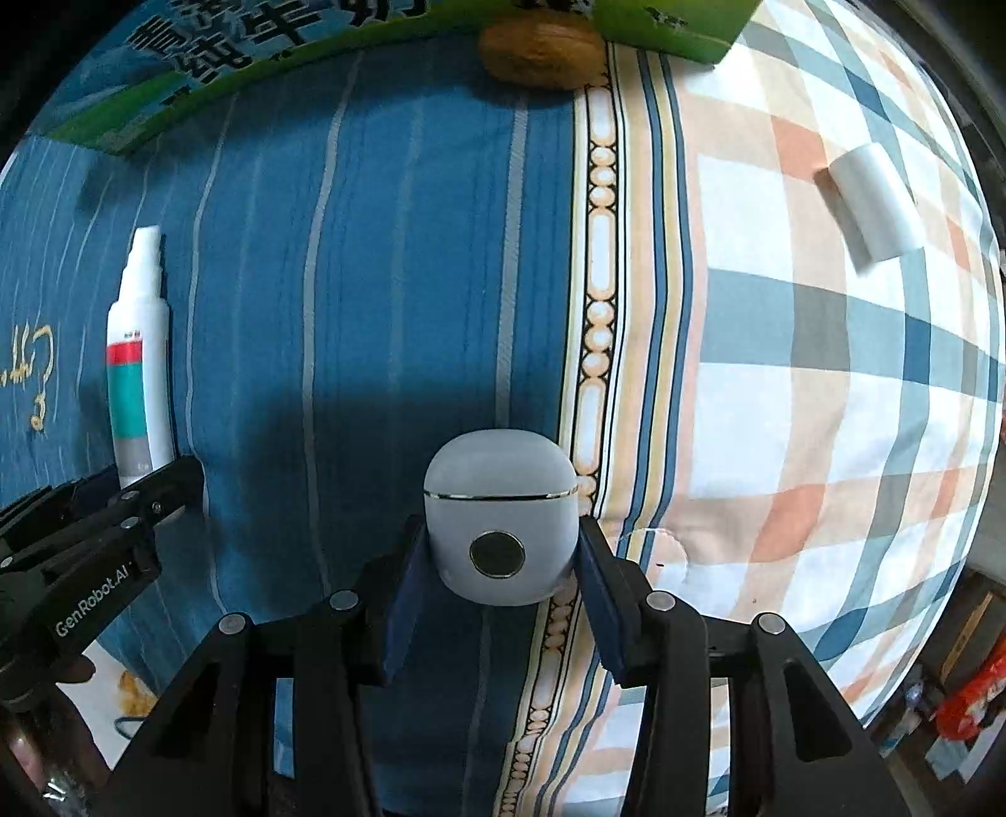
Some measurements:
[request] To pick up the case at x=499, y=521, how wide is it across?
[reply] 1.6 in
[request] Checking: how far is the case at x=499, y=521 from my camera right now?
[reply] 3.8 in
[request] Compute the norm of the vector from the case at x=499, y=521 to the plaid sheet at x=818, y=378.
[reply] 4.5 in
